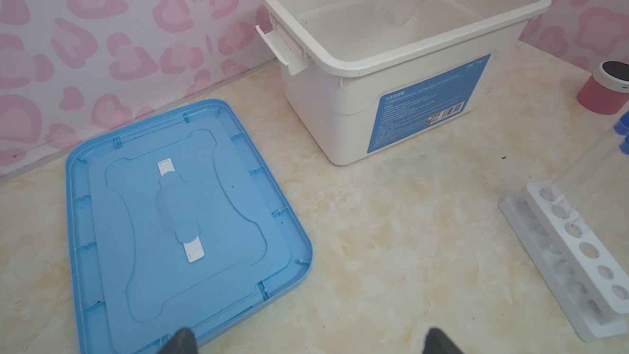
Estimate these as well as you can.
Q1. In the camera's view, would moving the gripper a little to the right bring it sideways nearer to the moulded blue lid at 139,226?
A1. no

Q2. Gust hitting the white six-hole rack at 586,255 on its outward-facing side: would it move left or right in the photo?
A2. left

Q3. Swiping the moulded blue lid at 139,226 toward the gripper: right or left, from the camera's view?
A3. right

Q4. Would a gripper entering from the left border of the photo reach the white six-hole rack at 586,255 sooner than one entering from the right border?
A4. no

